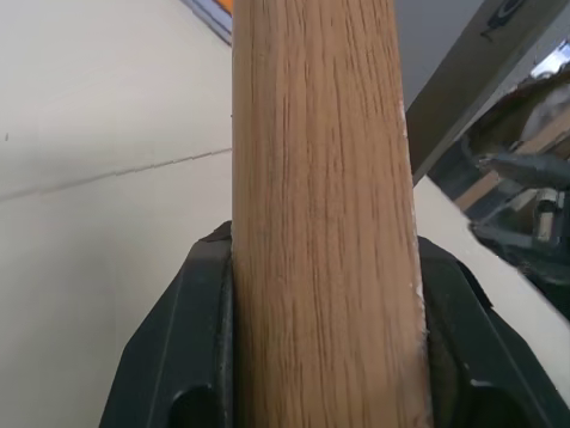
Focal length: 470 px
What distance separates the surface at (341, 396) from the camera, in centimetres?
~6.4 cm
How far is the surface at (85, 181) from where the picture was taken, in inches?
~10.3 in
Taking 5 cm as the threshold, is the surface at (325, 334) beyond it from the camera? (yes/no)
Yes
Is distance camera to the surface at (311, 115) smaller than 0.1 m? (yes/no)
Yes
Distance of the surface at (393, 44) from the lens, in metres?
~0.086 m
